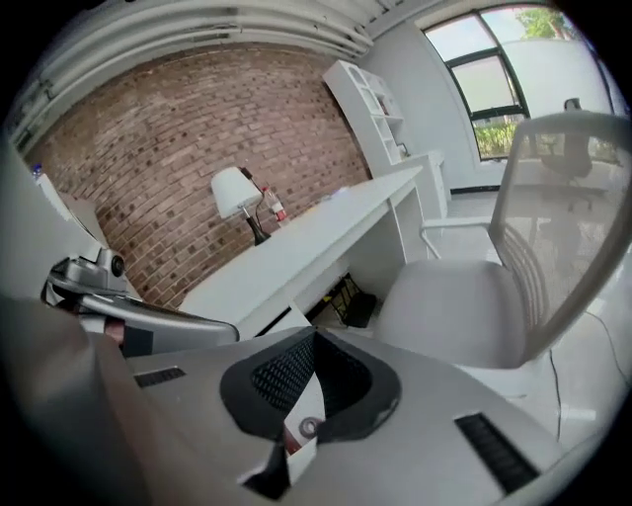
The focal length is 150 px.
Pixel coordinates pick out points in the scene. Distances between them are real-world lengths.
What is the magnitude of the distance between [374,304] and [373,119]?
1.59m

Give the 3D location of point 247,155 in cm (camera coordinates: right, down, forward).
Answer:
(-45.6, -63.3, 81.3)

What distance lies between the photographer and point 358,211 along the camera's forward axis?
40.2cm

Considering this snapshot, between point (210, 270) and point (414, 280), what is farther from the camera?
point (210, 270)

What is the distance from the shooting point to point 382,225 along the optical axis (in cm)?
62.9

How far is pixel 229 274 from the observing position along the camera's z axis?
1.632 feet

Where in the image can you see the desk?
(297, 242)

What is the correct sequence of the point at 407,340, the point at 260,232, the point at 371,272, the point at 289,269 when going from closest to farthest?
1. the point at 289,269
2. the point at 407,340
3. the point at 260,232
4. the point at 371,272

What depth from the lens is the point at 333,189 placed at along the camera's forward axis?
122.3cm

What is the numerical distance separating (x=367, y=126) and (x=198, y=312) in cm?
174.9

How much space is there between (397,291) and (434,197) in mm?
1170

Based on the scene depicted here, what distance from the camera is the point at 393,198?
54.0 cm

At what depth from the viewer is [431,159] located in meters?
0.99

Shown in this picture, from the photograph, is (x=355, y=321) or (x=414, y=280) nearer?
(x=414, y=280)

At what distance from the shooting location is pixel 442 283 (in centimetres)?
43.1

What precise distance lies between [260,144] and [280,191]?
0.36m

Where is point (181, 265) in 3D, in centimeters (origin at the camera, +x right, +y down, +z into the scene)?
(-76.5, 6.5, 66.5)

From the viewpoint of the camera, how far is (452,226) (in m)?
0.45
